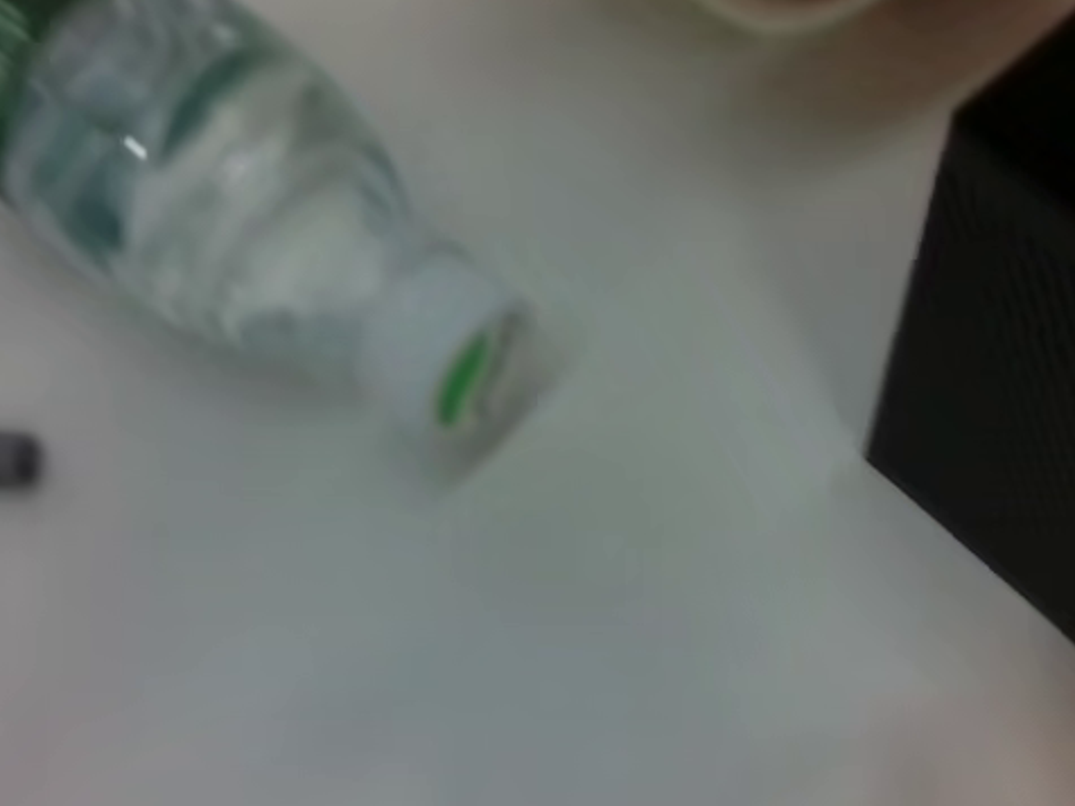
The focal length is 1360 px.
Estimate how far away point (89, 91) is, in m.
0.241
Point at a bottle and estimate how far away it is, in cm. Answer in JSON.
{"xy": [220, 197], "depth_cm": 24.8}
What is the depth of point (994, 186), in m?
0.164
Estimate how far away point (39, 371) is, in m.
0.286
